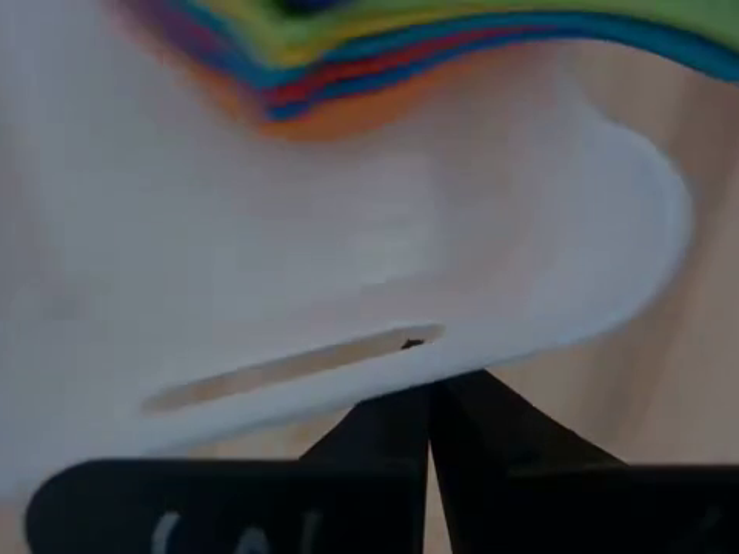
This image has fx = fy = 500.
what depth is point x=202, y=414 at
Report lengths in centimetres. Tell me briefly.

Seen from the camera, point x=202, y=414 lies at a depth of 14.7 centimetres.

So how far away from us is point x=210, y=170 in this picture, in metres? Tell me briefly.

Point x=210, y=170 has a depth from the camera of 0.138 metres.

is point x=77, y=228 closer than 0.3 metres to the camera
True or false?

true

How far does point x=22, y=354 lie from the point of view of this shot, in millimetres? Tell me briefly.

The z-distance from the camera to point x=22, y=354 is 139 millimetres.

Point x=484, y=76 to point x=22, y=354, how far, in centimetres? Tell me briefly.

The straight-line distance between point x=484, y=76 and point x=22, y=354 is 15.2 centimetres.

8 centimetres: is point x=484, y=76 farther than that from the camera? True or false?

true

